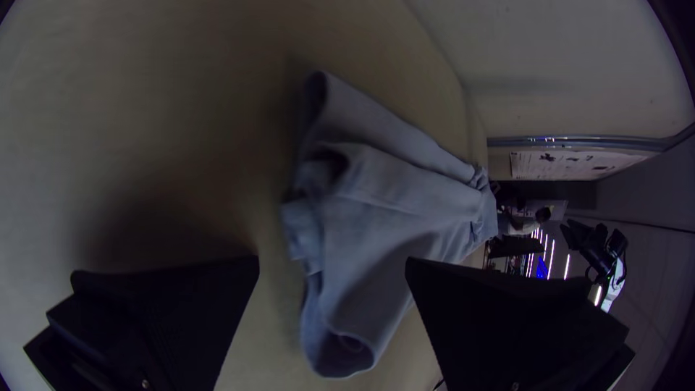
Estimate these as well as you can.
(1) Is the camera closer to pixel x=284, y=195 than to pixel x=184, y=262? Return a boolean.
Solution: false
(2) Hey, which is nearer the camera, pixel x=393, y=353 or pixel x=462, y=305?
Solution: pixel x=462, y=305
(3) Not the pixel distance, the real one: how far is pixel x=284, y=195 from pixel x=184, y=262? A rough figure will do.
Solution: approx. 60 mm
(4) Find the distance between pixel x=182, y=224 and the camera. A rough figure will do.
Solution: approx. 89 mm
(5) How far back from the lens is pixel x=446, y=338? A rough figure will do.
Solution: approx. 69 mm
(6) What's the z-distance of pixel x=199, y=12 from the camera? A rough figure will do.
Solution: approx. 80 mm
